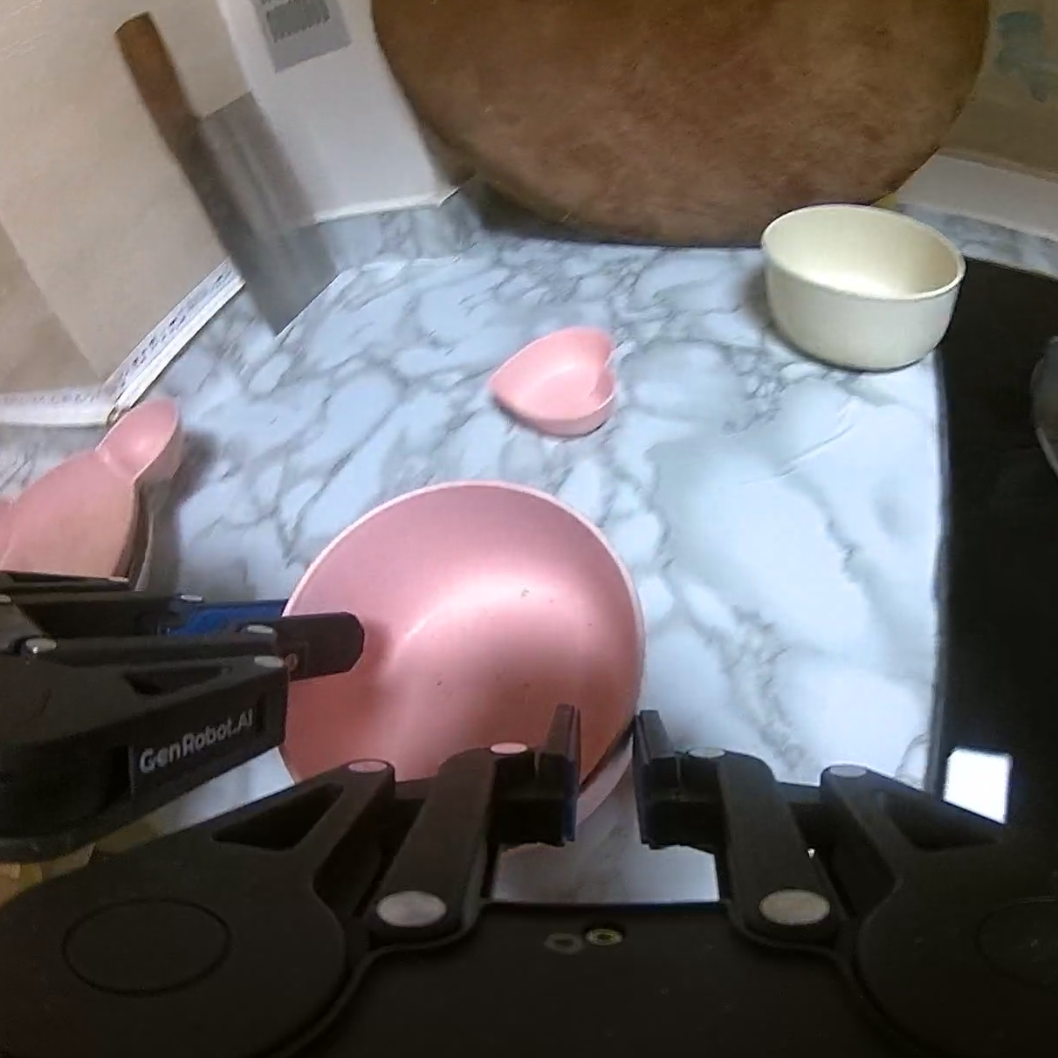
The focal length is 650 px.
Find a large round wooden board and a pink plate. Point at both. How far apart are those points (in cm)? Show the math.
Large round wooden board: at (642, 108), depth: about 33.3 cm
Pink plate: at (559, 384), depth: about 34.2 cm
Difference across the image: about 19.4 cm
Depth difference = 34.2 - 33.3 = 0.9 cm
Straight-line distance = sqrt(difference across the image^2 + depth difference^2) = sqrt(19.4^2 + 0.9^2) = 19.4 cm
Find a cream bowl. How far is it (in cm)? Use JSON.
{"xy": [889, 317], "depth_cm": 28.1}
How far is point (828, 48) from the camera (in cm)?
26.8
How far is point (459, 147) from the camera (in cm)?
37.4
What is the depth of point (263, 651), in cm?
12.8
